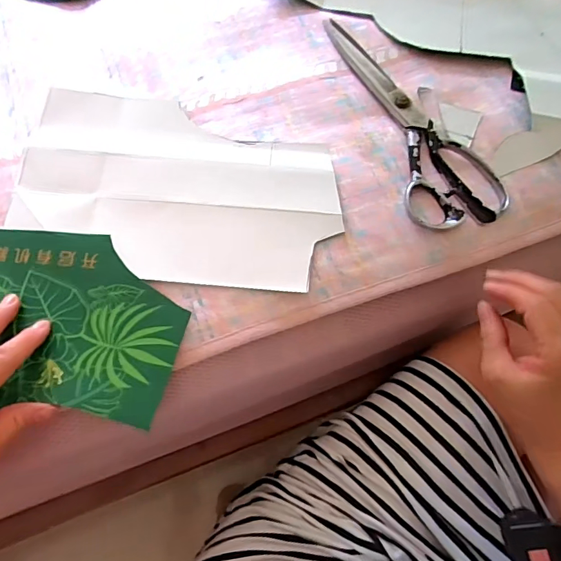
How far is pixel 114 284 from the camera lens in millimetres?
357

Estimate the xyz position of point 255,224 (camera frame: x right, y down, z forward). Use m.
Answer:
(-0.021, -0.048, 0.385)

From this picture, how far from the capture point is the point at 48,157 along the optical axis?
1.310 ft

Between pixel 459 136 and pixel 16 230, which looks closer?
pixel 16 230

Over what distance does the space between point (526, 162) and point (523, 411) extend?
0.739 ft

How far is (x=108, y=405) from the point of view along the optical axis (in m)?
0.330

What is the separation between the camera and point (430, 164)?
0.411 metres

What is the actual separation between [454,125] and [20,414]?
17.47 inches

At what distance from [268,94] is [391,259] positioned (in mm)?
206

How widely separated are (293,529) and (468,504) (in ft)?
0.494

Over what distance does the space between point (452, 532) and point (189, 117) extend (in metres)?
0.436

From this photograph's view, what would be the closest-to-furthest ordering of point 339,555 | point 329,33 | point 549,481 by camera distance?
point 549,481
point 339,555
point 329,33

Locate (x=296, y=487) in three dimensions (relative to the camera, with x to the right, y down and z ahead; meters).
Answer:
(0.015, 0.189, 0.407)

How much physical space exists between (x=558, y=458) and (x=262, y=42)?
0.463 m

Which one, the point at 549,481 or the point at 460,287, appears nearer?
the point at 549,481

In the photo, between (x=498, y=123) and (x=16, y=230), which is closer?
(x=16, y=230)

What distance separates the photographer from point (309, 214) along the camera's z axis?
38.4 centimetres

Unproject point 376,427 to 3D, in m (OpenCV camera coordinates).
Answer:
(0.088, 0.134, 0.408)

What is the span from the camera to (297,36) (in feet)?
1.555

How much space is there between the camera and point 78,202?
1.263ft

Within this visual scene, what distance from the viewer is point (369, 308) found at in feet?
1.239

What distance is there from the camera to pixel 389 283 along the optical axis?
1.231 feet

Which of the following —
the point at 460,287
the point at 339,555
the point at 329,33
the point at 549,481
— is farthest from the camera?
the point at 329,33
